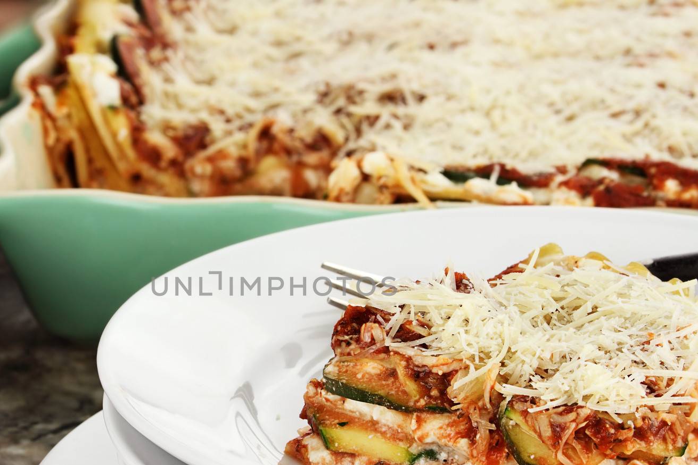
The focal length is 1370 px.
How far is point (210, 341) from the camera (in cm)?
41.3
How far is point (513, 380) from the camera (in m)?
0.36
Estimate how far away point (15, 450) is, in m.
0.48
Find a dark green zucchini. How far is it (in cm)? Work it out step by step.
Position in the image: (376, 384)
Edge pixels: (324, 367), (449, 410)
Size in the image = sqrt((449 - 324)**2 + (410 - 367)**2) = 132 px
Physical size ~ 3.5 cm
Depth = focal length * physical size / size in the image = 1370 * 3.5 / 132 = 36.3 cm
